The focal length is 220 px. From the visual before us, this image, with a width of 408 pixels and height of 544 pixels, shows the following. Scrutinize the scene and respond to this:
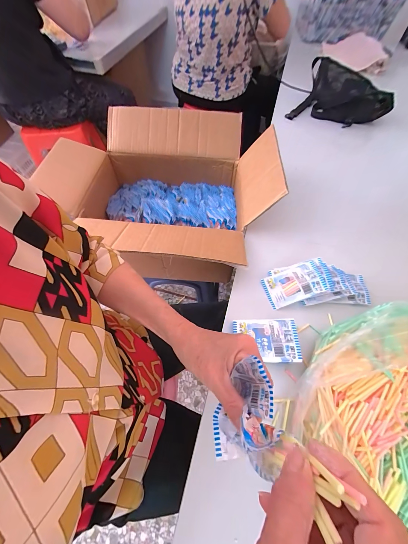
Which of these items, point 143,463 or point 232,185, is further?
point 232,185

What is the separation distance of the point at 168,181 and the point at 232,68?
2.097ft

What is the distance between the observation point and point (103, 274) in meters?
0.314

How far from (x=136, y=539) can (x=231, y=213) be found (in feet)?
3.699

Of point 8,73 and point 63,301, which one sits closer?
point 63,301

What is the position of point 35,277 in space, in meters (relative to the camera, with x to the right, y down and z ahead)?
(-0.149, 0.005, 0.198)

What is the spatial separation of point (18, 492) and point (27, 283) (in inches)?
6.05

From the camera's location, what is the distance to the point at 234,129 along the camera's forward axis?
0.665 m

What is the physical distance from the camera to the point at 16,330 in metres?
0.185

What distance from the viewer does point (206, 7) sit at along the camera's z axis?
74.4 cm

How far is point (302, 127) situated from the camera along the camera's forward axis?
0.799 metres

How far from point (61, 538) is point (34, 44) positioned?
4.279ft

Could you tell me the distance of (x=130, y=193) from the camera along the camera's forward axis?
2.340ft

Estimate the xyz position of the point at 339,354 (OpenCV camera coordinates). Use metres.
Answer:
(0.196, 0.119, 0.323)

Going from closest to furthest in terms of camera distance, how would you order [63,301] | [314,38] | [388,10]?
[63,301] < [388,10] < [314,38]

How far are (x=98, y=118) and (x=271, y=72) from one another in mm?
891

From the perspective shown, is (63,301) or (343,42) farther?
(343,42)

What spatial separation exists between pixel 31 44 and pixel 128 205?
2.394 feet

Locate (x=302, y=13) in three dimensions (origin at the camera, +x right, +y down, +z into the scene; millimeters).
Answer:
(473, -1247, 1075)

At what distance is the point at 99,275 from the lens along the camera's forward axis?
0.314m

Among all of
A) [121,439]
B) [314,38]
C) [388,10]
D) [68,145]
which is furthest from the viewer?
[314,38]

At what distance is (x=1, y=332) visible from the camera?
17.5 centimetres

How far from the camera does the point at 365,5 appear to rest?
1.078 meters
